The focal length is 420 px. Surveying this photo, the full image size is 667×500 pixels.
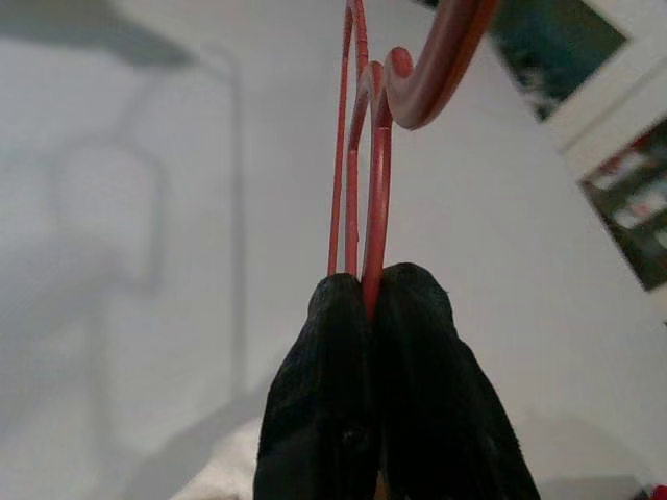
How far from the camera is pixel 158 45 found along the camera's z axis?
1.023 feet

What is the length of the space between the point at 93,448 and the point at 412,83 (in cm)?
17.9

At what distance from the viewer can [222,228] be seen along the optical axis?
25.1cm

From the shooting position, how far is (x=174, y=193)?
0.817ft

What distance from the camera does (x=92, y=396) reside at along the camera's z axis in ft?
0.578

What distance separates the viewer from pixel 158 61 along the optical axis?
302mm

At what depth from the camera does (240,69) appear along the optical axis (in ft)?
1.123

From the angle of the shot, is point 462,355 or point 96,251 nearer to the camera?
point 462,355

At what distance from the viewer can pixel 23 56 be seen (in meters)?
0.251

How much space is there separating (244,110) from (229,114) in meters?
0.014

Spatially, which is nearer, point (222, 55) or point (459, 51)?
point (459, 51)

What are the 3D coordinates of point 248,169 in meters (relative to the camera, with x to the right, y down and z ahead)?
(-0.055, -0.054, 0.286)

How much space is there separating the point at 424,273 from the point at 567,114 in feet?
3.058

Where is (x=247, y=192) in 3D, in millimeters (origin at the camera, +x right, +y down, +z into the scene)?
(-54, -37, 275)

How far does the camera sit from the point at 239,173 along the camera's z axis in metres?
0.281

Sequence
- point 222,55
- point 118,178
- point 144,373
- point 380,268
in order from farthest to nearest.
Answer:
point 222,55, point 118,178, point 144,373, point 380,268

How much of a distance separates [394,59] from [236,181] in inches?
8.23

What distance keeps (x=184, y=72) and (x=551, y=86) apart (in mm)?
842

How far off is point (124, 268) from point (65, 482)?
3.72 inches

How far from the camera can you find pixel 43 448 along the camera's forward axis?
16.0cm

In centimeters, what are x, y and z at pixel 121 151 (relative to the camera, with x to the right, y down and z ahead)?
(-12.3, -5.8, 24.8)

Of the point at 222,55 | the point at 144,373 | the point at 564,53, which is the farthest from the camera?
the point at 564,53
